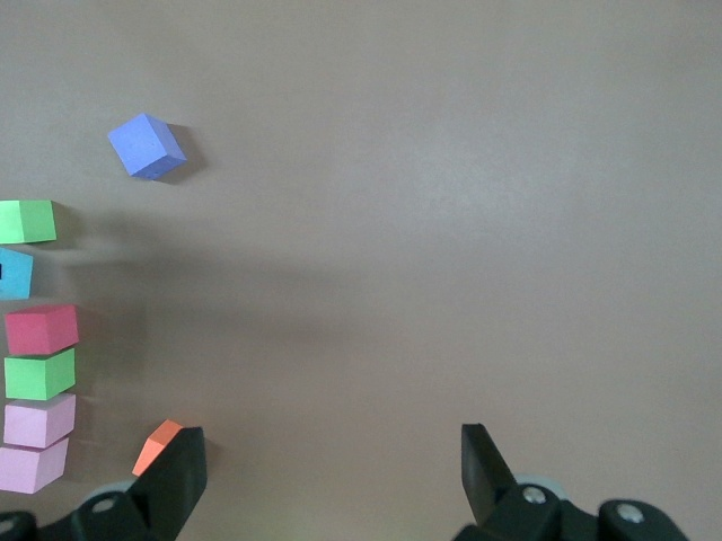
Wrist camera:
**To correct an aim that landed on the purple block at (x=149, y=151) when the pink block at (x=36, y=423) was the target, which way in the image should it move, left or right?**
left

**In a horizontally flipped copy of this image, which side of the pink block at (x=36, y=423) would the purple block at (x=149, y=151) be on, right or left?**
left

